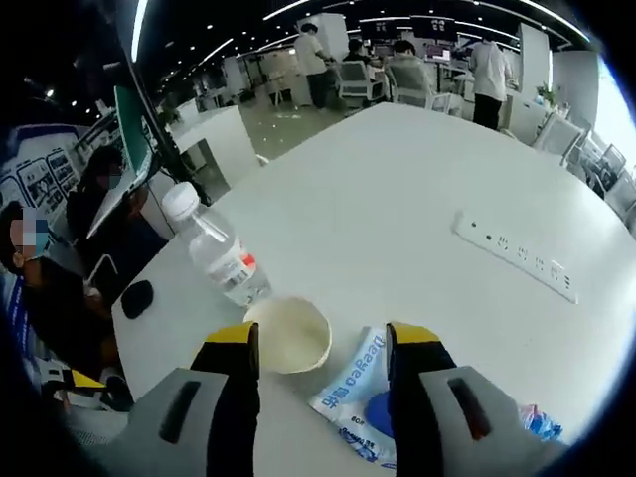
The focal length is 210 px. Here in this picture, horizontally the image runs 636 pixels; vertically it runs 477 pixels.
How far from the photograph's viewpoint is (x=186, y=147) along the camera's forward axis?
1.327 meters

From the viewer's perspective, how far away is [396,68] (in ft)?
4.897

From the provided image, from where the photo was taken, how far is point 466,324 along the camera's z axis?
7.36 inches

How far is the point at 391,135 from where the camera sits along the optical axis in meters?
0.510

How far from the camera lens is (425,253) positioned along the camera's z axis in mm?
262

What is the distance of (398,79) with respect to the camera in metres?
1.576

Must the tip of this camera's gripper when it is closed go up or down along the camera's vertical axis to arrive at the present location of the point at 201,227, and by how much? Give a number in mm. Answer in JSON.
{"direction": "up", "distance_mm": 62}

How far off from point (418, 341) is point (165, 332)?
0.350 metres

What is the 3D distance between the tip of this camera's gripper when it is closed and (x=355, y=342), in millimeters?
104

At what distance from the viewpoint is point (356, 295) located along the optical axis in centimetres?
24.5

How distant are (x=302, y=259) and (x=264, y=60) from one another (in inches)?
227.58

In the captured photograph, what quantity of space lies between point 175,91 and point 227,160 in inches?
157.77

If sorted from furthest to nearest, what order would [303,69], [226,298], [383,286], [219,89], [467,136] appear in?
[219,89] → [303,69] → [467,136] → [226,298] → [383,286]

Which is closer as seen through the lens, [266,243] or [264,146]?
[266,243]

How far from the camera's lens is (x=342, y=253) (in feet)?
0.947

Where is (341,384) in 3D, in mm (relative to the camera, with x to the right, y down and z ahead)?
(19, 138, 159)

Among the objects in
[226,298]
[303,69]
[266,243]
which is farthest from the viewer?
[303,69]

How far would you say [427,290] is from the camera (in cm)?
22.8

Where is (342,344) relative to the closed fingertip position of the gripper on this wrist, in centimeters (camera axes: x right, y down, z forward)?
(1.2, 6.5, 8.0)

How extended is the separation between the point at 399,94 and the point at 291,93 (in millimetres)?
2985

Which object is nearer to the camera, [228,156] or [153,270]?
[153,270]

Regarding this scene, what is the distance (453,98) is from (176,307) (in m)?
2.528

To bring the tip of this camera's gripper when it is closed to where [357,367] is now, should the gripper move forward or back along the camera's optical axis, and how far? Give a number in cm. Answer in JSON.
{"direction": "forward", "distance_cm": 4.0}

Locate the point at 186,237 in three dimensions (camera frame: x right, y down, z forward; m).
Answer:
(-0.119, 0.002, 0.159)

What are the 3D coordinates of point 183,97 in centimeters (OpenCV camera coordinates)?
(-325.2, -323.8, 339.3)

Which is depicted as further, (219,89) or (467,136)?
(219,89)

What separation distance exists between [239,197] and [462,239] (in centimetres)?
43.0
